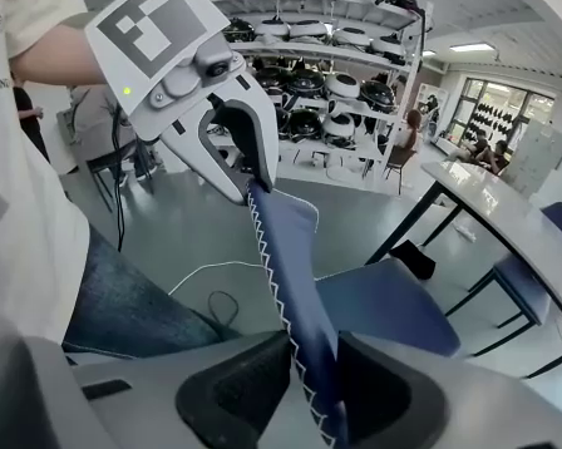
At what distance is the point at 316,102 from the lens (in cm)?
137.4

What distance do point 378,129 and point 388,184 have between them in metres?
0.817

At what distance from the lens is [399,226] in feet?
2.204

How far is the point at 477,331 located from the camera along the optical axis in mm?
645

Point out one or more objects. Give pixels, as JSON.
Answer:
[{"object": "seat", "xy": [389, 297]}]

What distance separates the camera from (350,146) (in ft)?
5.100

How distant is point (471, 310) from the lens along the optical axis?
748 millimetres

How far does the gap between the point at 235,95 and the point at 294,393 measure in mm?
928

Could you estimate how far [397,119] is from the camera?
4.106 feet

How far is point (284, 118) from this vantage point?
1.720 metres

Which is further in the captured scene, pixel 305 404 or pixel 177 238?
pixel 177 238

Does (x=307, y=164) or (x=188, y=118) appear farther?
(x=307, y=164)

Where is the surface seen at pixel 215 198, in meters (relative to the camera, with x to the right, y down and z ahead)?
(-0.575, -0.225, 1.664)

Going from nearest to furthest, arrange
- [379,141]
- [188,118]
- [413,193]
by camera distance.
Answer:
[188,118]
[379,141]
[413,193]

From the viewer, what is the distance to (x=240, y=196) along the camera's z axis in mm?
189

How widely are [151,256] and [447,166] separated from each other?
170.3 cm

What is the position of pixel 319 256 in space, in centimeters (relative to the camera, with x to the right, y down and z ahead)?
(24.4, 20.7, 119.5)

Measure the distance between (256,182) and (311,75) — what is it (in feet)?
5.351
